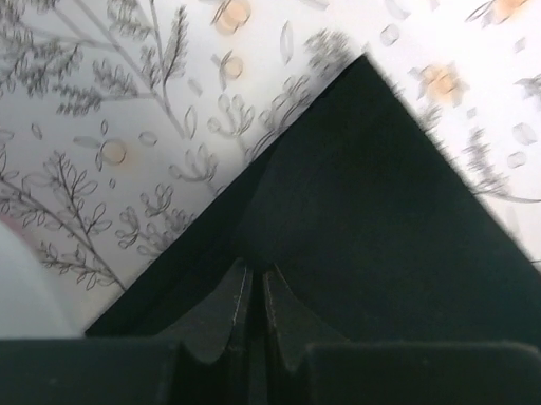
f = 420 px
So which is further, the point at column 240, row 323 or the point at column 281, row 179? Tell me briefly.

The point at column 281, row 179.

What distance separates the point at column 287, row 266 from the camera? Tell me briefly.

Close to 16.1 cm.

Is the point at column 8, row 42 more distant from the camera than 26 cm?

no

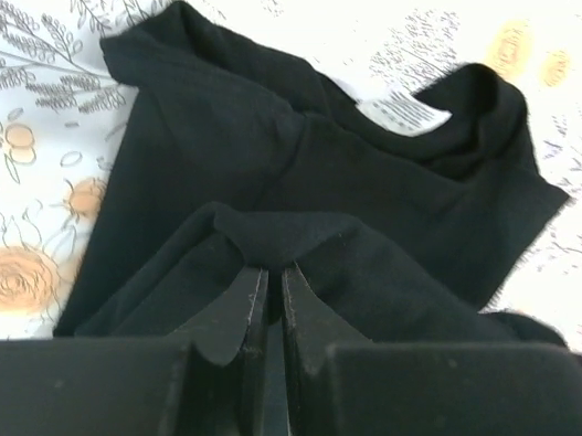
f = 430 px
So which is further, the point at column 154, row 245 or the point at column 31, row 117? Tell me briefly.

The point at column 154, row 245.

What distance separates the point at column 506, row 30 from the camera? Tell me briefly.

Close to 24.0 cm.

Is the point at column 247, row 258 more distant from the camera than 8 cm?

yes

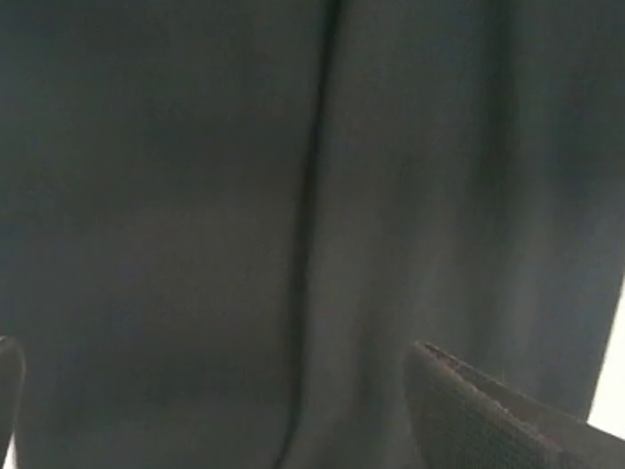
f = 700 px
So which is further, the point at column 476, row 402 or the point at column 366, row 189? Tell me briefly.

The point at column 366, row 189.

What distance separates the point at column 384, row 254 from the camera? Tell me briefly.

Close to 24.1 cm.

Is the point at column 444, row 34 more distant from the camera than 9 cm?

yes

